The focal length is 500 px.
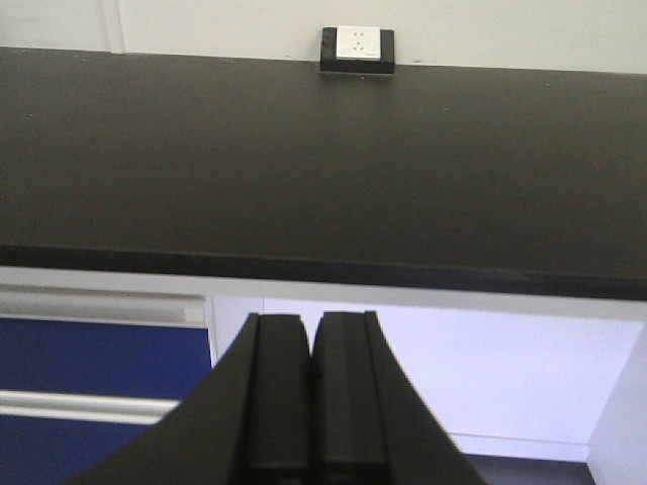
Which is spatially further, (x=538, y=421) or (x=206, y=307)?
(x=538, y=421)

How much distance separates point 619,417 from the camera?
0.952 meters

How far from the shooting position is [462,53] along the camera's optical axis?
1048mm

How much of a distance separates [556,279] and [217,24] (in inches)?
34.22

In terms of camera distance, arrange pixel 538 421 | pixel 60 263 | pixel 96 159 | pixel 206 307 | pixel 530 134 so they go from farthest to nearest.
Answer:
pixel 538 421 > pixel 530 134 > pixel 96 159 > pixel 206 307 > pixel 60 263

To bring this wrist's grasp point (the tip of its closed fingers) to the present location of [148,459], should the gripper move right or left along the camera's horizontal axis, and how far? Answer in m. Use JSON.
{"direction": "left", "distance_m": 0.022}

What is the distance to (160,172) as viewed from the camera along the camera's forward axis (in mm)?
547

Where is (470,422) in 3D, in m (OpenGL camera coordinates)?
(0.318, -0.404, -1.014)

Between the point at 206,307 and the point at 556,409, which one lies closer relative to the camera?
the point at 206,307

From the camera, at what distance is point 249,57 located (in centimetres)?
106.5

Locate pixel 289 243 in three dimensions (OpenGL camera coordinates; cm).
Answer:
(-2.0, -1.8, -43.3)

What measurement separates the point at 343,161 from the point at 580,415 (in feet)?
2.675

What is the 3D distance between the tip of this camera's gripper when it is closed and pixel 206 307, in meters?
0.361

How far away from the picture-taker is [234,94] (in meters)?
0.829

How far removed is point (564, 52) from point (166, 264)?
97.5 cm

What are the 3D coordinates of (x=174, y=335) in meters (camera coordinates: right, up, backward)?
(-0.130, -0.108, -0.474)

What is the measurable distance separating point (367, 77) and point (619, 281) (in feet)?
2.148

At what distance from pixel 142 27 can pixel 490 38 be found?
0.716 metres

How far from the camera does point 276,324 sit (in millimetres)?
110

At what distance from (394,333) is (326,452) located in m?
0.913

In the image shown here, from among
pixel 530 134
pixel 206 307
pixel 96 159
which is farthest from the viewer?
pixel 530 134

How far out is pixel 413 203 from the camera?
0.505 m

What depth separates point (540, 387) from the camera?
3.259 feet

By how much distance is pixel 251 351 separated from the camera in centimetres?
9.7

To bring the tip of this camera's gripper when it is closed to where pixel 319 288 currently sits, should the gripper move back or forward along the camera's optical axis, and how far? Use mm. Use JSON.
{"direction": "forward", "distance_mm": 283}

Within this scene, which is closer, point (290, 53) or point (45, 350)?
point (45, 350)

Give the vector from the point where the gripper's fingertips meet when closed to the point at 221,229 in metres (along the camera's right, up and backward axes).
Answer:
(-0.081, 0.023, -0.328)
